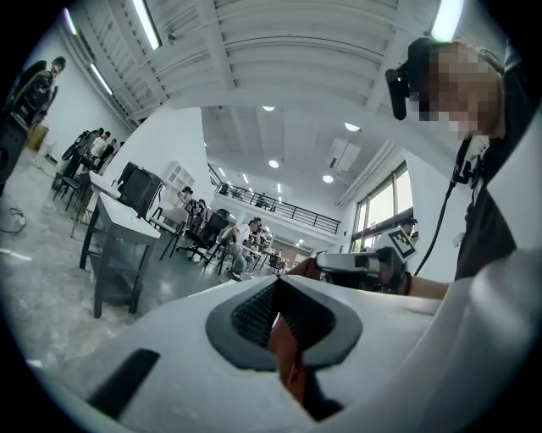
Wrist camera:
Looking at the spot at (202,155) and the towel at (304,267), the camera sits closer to the towel at (304,267).
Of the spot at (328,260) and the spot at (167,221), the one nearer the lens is the spot at (328,260).
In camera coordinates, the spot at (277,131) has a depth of 5.55 metres.
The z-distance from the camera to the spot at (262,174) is 7.60 metres.
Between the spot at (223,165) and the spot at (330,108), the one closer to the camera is the spot at (330,108).
